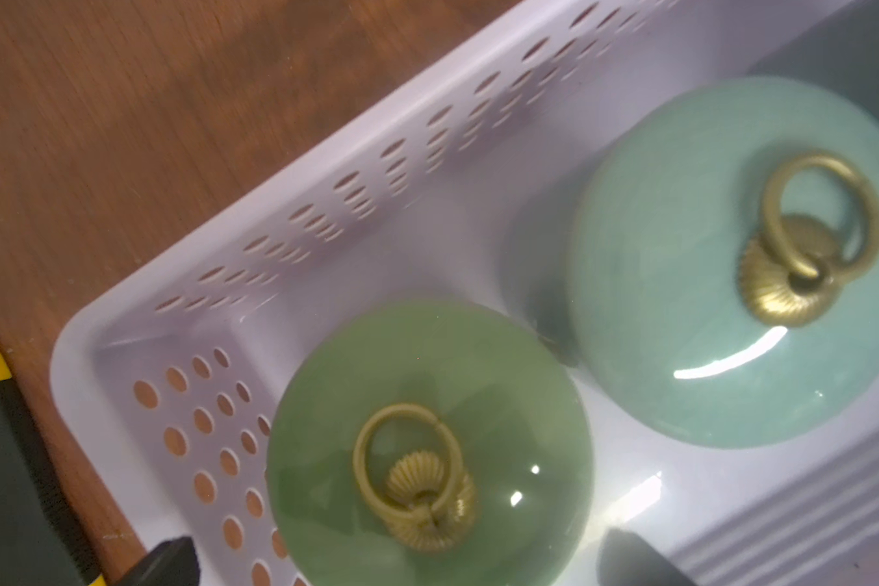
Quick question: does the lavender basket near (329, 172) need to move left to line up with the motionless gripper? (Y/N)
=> N
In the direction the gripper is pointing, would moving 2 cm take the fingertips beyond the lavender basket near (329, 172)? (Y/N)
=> N
